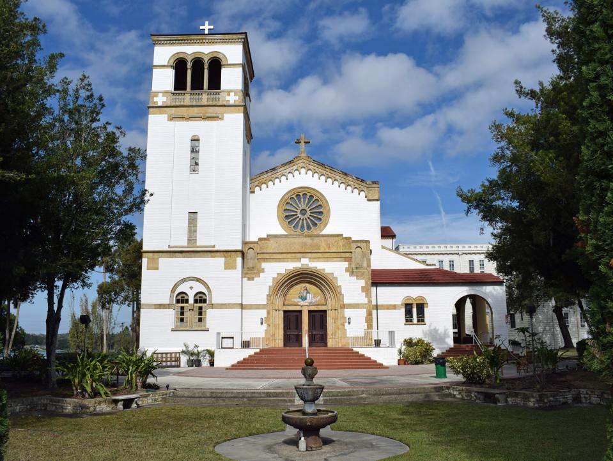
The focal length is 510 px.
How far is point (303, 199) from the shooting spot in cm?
3309

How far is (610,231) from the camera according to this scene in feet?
22.0

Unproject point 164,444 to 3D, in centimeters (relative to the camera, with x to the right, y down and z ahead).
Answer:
(-286, 431, 1032)

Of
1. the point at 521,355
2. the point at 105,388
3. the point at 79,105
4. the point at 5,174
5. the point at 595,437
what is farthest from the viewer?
the point at 521,355

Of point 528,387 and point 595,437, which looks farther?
point 528,387

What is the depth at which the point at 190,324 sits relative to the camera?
28.5 m

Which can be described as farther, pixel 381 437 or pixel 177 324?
pixel 177 324

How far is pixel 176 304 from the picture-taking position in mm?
28766

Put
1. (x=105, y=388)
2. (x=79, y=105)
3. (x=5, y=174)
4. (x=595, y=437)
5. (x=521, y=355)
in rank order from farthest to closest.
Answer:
(x=521, y=355), (x=79, y=105), (x=105, y=388), (x=5, y=174), (x=595, y=437)

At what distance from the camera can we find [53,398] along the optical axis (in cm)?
1463

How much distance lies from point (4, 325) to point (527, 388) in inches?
1581

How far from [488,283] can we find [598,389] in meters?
17.1

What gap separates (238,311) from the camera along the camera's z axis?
2856 cm

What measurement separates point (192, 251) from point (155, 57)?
41.0ft

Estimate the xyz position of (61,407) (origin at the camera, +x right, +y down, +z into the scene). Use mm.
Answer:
(-6854, 4948, 14336)

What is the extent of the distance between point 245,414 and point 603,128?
35.6 feet

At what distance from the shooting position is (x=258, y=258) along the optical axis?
30141 mm

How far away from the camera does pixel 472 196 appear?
23.2 metres

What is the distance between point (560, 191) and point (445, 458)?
10811 millimetres

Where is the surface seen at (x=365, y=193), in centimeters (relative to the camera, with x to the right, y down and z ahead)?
(380, -241, 3306)

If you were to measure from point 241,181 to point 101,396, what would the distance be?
55.5 ft

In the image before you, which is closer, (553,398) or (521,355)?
(553,398)

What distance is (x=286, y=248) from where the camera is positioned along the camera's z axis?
3022cm
